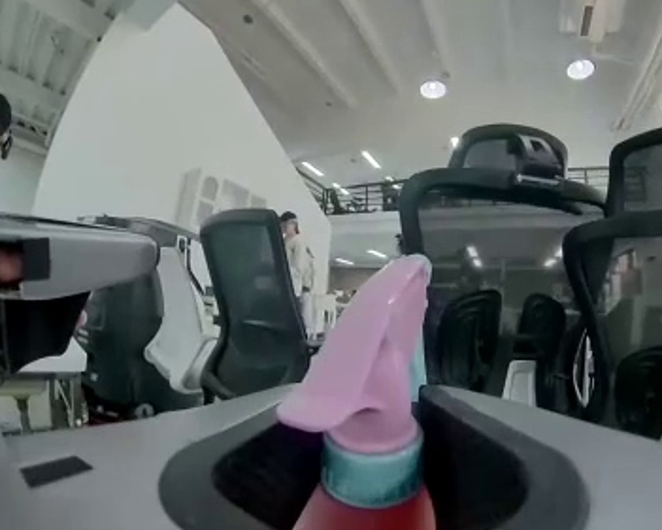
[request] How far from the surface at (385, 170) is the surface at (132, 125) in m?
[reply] approx. 4.81 meters
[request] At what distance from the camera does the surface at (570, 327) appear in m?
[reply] approx. 0.51 meters
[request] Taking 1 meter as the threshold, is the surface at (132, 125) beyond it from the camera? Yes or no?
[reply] yes
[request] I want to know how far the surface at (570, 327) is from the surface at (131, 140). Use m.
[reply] approx. 3.26 meters
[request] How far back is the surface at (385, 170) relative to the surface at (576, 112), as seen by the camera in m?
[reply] approx. 2.49 meters
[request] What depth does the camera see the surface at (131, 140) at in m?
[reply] approx. 2.28 meters
